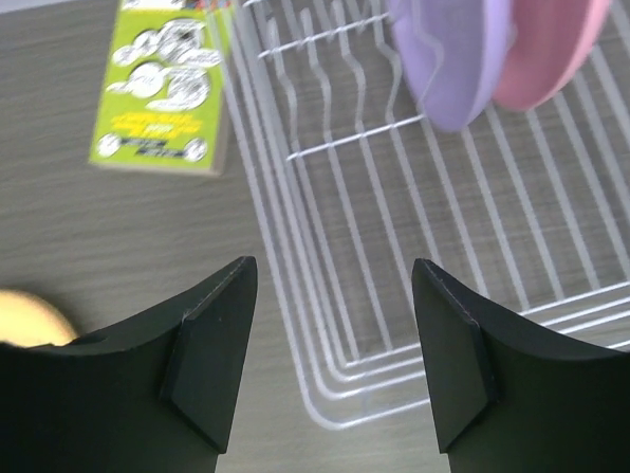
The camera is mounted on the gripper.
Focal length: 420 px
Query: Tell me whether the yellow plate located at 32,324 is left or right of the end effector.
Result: left
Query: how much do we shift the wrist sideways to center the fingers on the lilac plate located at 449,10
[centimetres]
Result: right: 7.9
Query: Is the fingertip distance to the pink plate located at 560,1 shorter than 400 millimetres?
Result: Yes.
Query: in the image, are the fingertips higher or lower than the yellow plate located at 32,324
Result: Higher.
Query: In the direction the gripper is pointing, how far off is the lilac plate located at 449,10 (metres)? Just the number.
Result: 0.215
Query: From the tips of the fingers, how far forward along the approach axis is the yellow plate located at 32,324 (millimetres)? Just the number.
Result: 88
